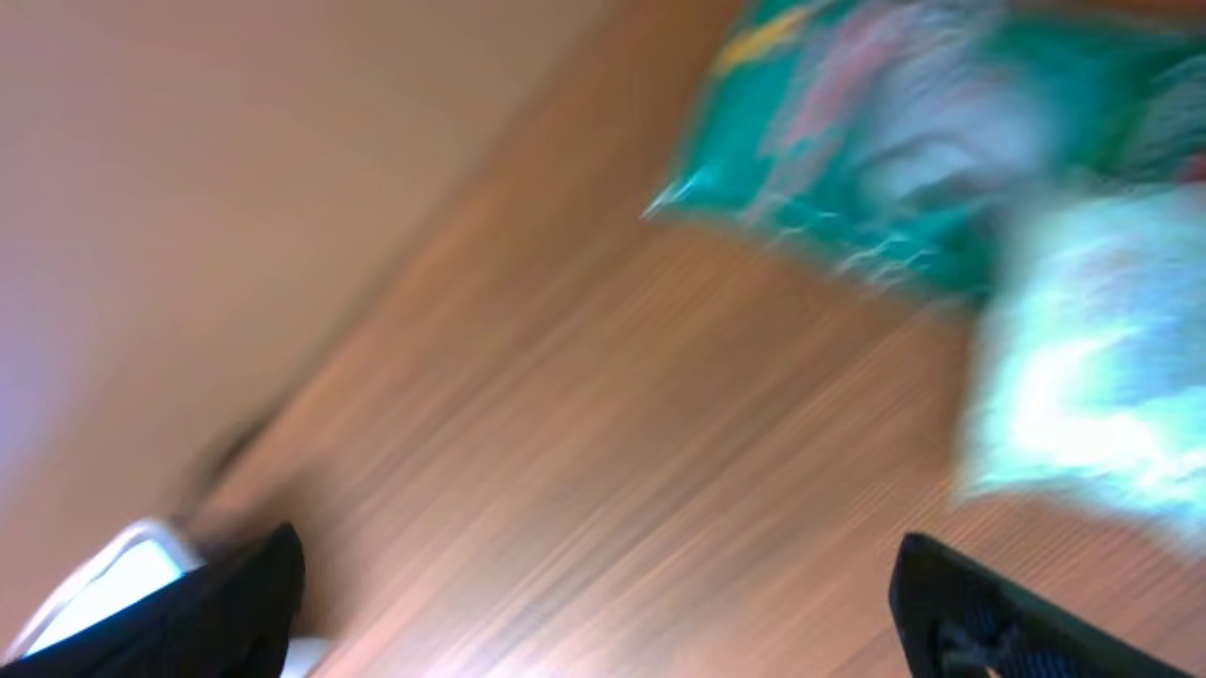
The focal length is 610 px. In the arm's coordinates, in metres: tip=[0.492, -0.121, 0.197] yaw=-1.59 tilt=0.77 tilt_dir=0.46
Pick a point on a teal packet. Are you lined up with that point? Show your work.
Teal packet: at (901, 112)
Going straight down, the gripper lands at: (784, 510)
Offset right in the picture ≈ 0.067 m
Offset up in the picture ≈ 0.179 m
Picture right, in the arm's axes = (cos(yaw), sin(yaw)) = (cos(-1.59), sin(-1.59)) = (-0.019, -1.000)
Picture up, in the arm's axes = (-sin(yaw), cos(yaw)) = (1.000, -0.019)
Move = offset right × picture right + offset up × picture up = 0.067 × (-0.019, -1.000) + 0.179 × (1.000, -0.019) = (0.178, -0.070) m
New position = tip + move = (0.492, -0.121) + (0.178, -0.070) = (0.670, -0.191) m
Distance to move = √(0.178² + (-0.070)²) = 0.191 m
Lined up (within 0.02 m)? 0.191 ≥ 0.02, so no
